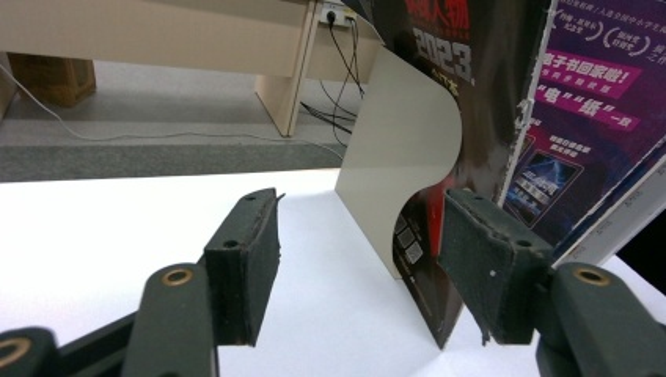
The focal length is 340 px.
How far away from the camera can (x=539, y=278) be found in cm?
7.2

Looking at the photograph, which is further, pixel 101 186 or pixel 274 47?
pixel 274 47

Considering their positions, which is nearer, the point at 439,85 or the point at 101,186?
the point at 439,85

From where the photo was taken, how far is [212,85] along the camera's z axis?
210.0 centimetres

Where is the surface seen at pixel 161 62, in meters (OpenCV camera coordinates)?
(-0.672, -0.496, 1.323)

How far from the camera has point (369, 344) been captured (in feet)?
0.866

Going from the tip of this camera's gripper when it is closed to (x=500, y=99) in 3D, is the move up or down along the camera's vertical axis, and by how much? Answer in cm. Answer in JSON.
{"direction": "up", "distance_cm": 5.2}

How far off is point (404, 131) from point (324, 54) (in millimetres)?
1419

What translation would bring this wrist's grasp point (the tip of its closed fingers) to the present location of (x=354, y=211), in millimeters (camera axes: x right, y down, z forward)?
(14, 17, 263)

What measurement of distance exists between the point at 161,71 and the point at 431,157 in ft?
7.276

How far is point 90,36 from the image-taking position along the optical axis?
117.3 centimetres

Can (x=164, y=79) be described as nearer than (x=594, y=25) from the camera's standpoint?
No

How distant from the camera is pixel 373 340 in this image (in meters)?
0.268

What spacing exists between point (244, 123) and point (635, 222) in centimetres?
174.0

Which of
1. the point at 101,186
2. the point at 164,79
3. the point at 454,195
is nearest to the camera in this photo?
the point at 454,195

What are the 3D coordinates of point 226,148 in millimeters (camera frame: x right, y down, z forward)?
(-499, -190, 1606)

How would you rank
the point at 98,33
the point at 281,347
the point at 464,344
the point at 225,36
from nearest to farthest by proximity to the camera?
the point at 281,347 < the point at 464,344 < the point at 98,33 < the point at 225,36

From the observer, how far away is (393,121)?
0.992 ft

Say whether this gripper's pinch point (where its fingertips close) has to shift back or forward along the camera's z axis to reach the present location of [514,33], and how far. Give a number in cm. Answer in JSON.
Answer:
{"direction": "forward", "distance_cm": 3.6}

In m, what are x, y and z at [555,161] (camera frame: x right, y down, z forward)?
(0.196, -0.024, 0.298)

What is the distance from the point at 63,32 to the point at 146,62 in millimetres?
254

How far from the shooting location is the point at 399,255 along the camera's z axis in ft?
1.078

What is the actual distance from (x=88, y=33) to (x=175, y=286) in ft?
4.842

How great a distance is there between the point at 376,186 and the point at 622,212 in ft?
0.759

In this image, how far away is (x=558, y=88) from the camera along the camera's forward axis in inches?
11.50

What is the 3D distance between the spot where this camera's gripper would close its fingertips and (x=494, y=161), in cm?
10.9

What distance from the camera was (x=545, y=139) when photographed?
30.3 centimetres
